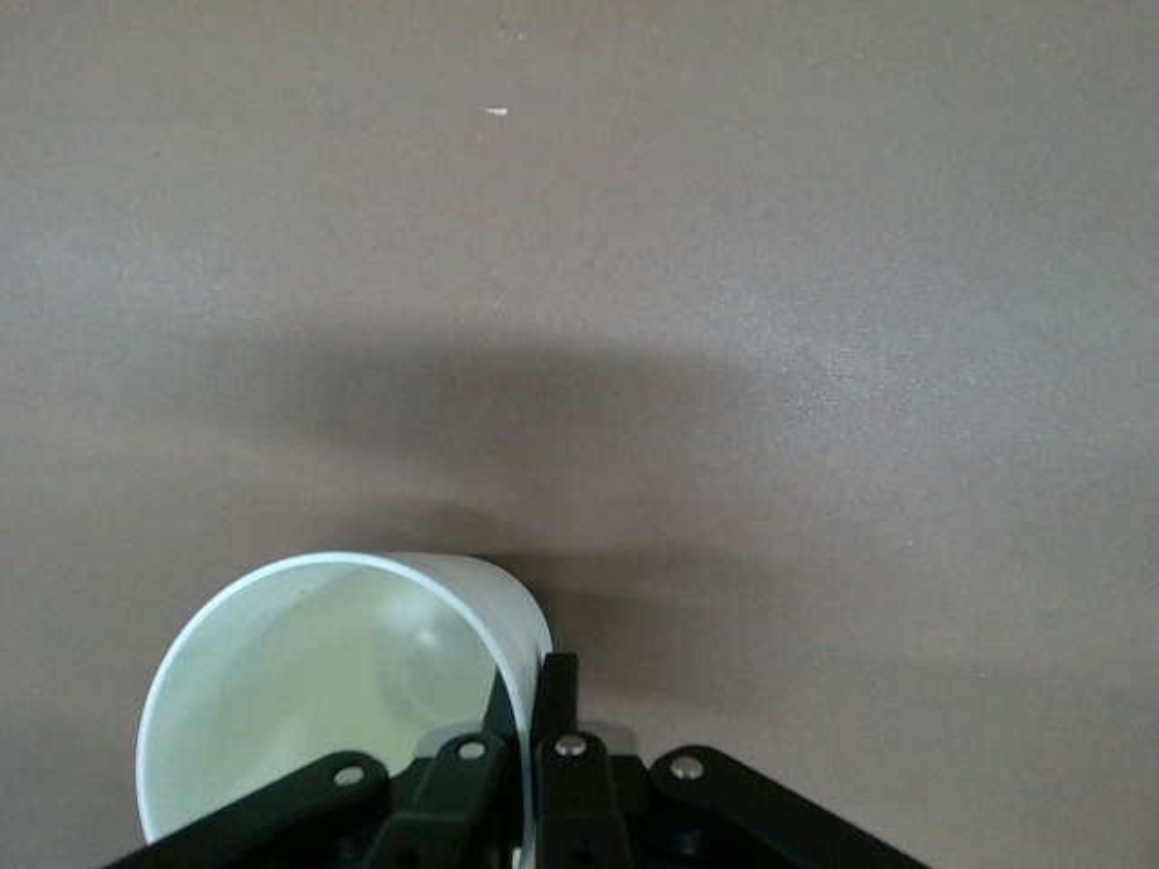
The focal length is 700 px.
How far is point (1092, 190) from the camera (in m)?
0.17
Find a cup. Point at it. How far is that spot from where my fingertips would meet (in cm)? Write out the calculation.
Where the fingertips would meet: pixel (537, 692), depth ≈ 16.4 cm
Cup: pixel (328, 652), depth ≈ 19.1 cm
Ahead = object depth - fingertip depth = 19.1 - 16.4 = 2.7 cm
Right of the fingertips ≈ -5.9 cm
Down from the fingertips ≈ -0.1 cm
Total distance = sqrt(ahead^2 + right^2 + down^2) = sqrt(2.7^2 + (-5.9)^2 + (-0.1)^2) = 6.5 cm
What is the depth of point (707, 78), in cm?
18.5
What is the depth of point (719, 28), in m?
0.18
